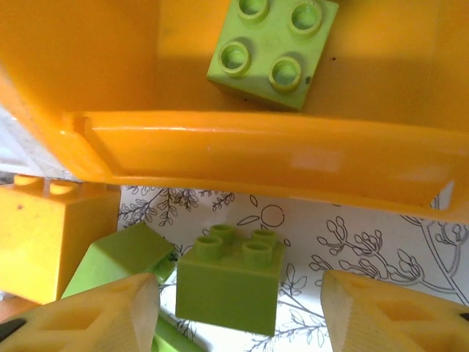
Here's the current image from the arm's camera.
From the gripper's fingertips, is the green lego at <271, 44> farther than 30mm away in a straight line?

yes

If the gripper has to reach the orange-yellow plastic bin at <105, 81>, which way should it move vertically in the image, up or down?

up

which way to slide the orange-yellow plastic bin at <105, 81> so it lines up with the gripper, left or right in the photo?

right

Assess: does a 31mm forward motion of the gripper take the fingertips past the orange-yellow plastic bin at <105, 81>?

yes

